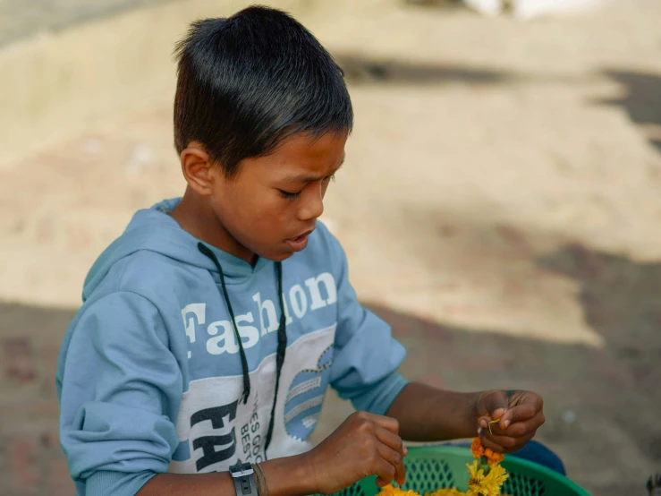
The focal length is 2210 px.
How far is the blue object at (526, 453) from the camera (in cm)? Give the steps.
Edges: (446, 443), (566, 473)
Actual size ≈ 12.0 cm
Size in the image = √((566 - 446)² + (473 - 443)²) = 124 px
Depth = focal length × actual size / size in the image = 2210 × 12.0 / 124 = 213.9 cm
